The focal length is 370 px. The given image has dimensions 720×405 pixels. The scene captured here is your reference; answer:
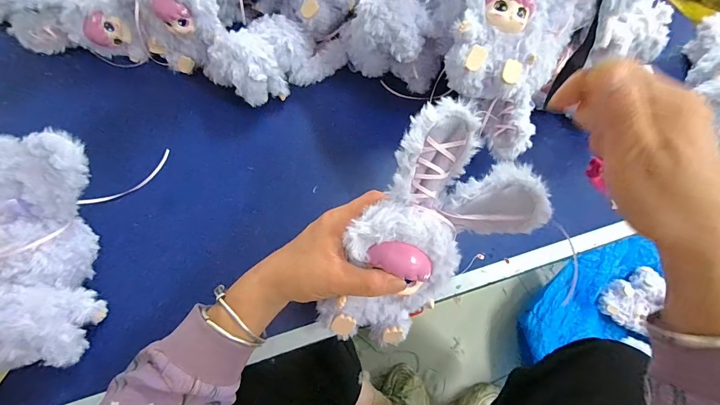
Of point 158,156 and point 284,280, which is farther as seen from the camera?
point 158,156

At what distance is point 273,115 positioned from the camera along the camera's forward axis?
514mm

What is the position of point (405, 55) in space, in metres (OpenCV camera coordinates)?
(0.056, -0.179, 0.448)

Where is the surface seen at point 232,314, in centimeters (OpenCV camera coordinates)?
(-11.0, 9.7, 31.8)

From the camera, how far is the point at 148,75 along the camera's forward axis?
0.543 m

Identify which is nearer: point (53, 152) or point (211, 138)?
point (53, 152)

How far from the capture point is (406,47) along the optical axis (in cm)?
43.9

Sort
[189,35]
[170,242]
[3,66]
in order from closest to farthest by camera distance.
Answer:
[170,242], [189,35], [3,66]

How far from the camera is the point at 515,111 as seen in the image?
0.437m

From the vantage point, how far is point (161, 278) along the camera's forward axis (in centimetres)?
41.8

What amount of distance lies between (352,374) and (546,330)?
0.482 metres

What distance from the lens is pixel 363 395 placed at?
651 millimetres

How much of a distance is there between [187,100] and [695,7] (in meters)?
1.185

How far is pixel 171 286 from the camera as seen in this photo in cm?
41.7

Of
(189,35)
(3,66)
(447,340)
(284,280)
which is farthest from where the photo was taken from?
(447,340)

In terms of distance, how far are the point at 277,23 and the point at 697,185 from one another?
0.485 meters

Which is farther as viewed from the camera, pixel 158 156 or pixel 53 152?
pixel 158 156

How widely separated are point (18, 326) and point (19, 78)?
1.373ft

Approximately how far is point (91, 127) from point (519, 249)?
0.577m

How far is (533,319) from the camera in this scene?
85.6cm

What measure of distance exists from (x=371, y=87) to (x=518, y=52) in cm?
21.3

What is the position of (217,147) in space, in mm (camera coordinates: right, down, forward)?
(-191, -73, 491)

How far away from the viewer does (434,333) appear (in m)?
0.912
